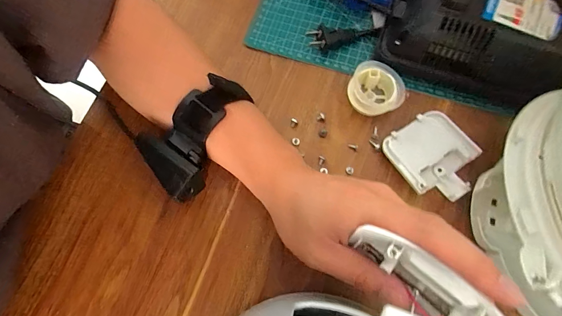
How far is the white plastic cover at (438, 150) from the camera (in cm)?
30.6
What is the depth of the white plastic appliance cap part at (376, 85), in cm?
32.1
